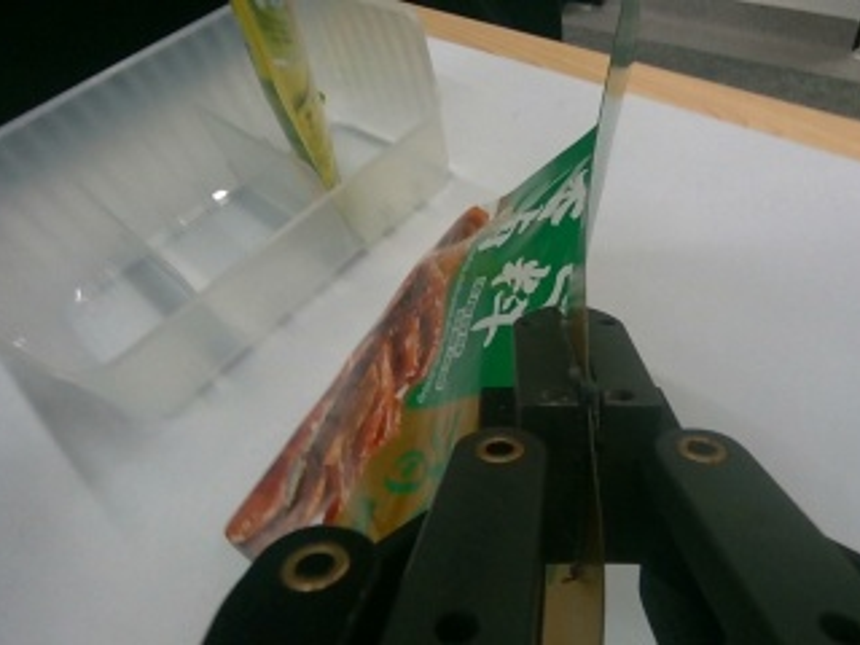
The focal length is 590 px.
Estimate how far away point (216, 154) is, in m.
0.36
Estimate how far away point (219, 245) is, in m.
0.35
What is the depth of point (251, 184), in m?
0.36
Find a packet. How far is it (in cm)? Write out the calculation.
Location: (296, 100)
Endpoints: (269, 99), (312, 84)
Size in the image = sqrt((312 - 269)^2 + (99 - 84)^2) = 46 px
Actual size: about 2.0 cm
Depth = focal length * actual size / size in the image = 590 * 2.0 / 46 = 25.7 cm
